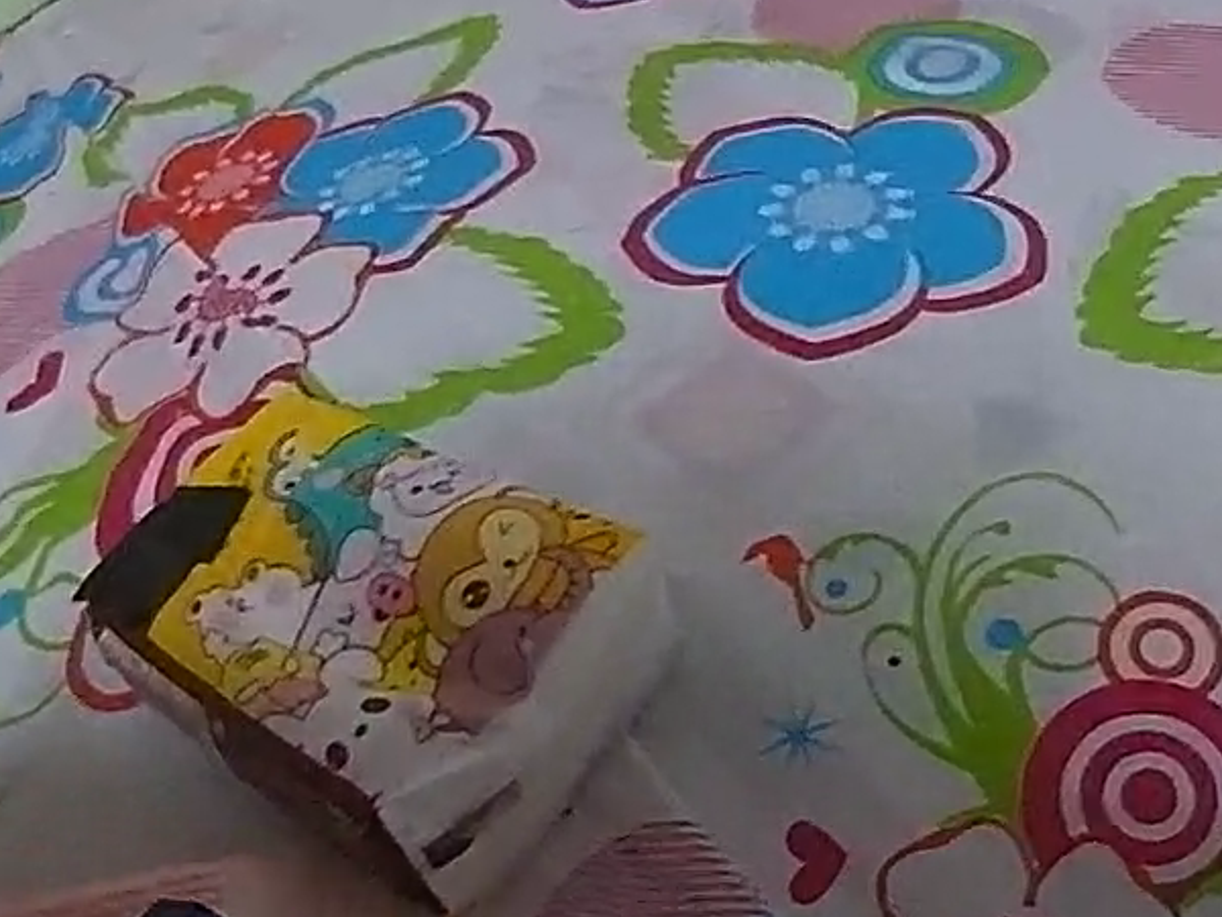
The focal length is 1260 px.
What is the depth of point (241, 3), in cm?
39.2
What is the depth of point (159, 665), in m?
0.152
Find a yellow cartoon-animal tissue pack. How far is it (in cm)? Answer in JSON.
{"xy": [385, 628], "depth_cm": 15.0}
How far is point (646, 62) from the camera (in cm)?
29.5
